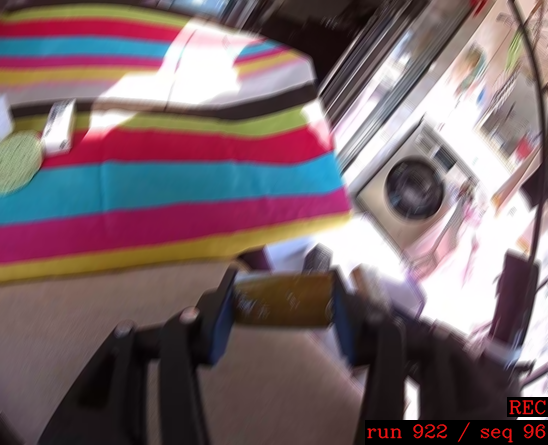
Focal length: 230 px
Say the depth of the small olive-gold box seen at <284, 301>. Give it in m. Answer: 0.098 m
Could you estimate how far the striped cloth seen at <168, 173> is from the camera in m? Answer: 0.225 m
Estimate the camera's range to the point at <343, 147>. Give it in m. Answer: 1.564 m
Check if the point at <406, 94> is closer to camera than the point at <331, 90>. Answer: No
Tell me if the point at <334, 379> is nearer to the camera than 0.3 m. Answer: Yes
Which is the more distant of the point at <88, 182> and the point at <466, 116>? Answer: The point at <466, 116>
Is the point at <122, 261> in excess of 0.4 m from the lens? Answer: No
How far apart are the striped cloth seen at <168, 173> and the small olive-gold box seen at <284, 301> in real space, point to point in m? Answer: 0.192 m
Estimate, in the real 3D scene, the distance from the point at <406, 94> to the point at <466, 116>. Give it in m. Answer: 0.845 m
